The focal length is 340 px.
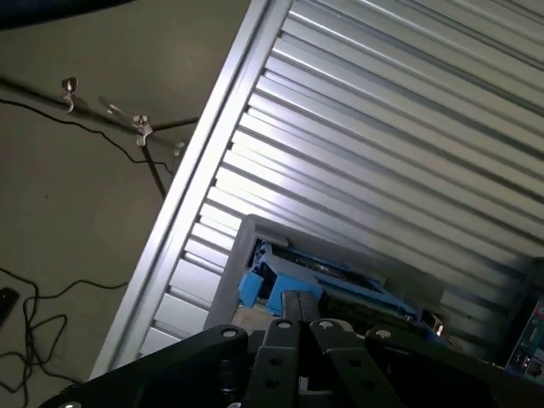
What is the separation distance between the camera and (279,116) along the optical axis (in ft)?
1.095

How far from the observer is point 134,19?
1.200 meters

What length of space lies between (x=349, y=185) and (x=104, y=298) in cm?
119.0

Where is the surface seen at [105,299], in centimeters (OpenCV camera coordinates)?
(-61.5, 34.1, 123.1)

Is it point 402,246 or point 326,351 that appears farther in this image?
point 402,246

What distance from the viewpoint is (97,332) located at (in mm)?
1236

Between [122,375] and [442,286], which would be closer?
[122,375]

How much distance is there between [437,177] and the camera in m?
0.336

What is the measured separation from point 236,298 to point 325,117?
19.9 centimetres

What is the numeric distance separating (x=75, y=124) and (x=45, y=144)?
0.137 m

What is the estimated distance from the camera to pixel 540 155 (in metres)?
0.333

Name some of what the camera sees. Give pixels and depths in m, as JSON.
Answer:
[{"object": "disk", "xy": [276, 279], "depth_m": 0.179}]

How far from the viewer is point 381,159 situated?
0.335 metres

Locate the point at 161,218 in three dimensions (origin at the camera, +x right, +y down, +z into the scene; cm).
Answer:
(-11.2, 1.1, 33.8)

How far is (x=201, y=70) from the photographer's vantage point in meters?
1.185

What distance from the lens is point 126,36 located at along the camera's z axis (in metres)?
1.203

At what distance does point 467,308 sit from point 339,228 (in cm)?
15.8

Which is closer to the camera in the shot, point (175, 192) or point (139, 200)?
point (175, 192)
